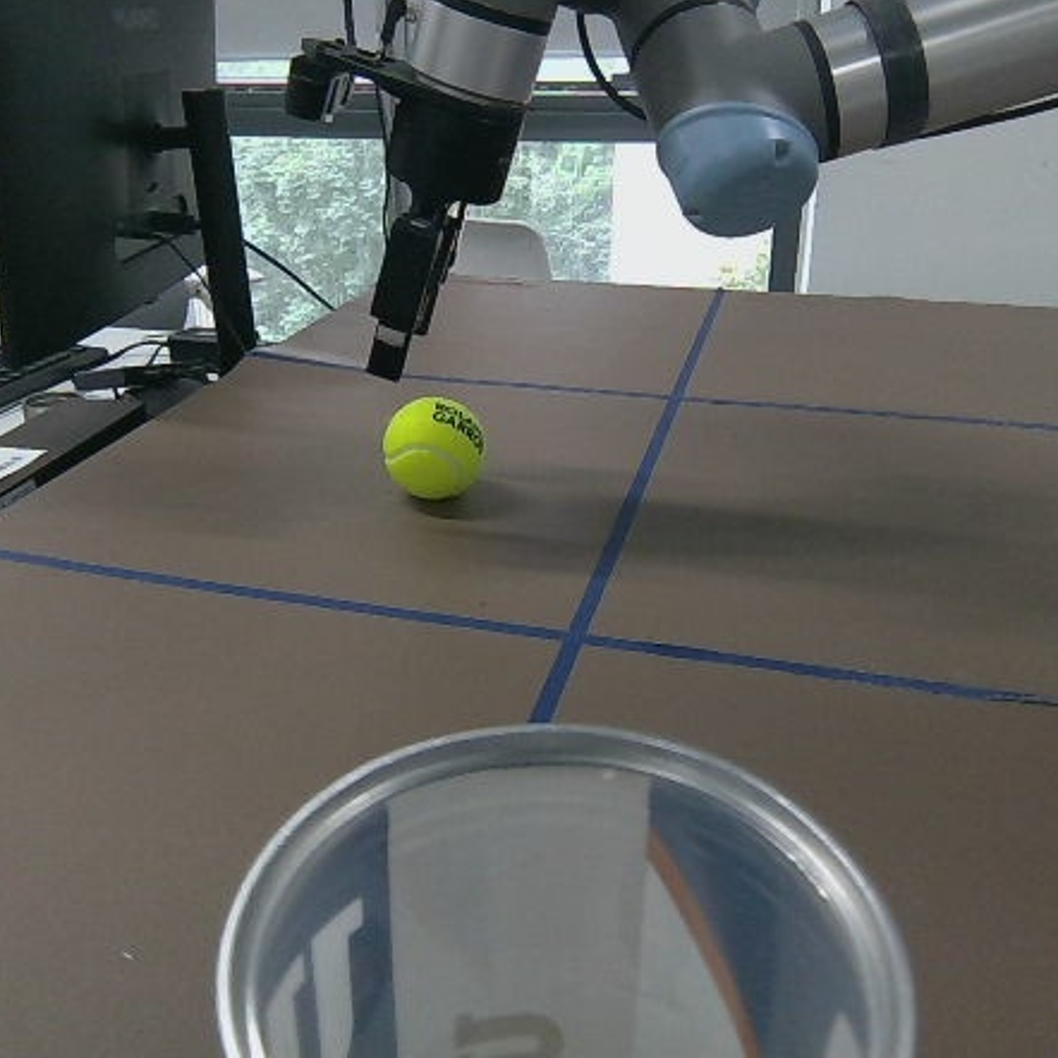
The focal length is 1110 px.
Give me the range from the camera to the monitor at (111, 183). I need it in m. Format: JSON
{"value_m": 1.018}
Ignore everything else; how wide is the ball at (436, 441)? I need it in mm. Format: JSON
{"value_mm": 64}
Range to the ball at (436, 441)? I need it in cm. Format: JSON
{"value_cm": 71.8}
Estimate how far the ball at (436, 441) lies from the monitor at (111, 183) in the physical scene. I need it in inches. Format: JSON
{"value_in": 19.8}
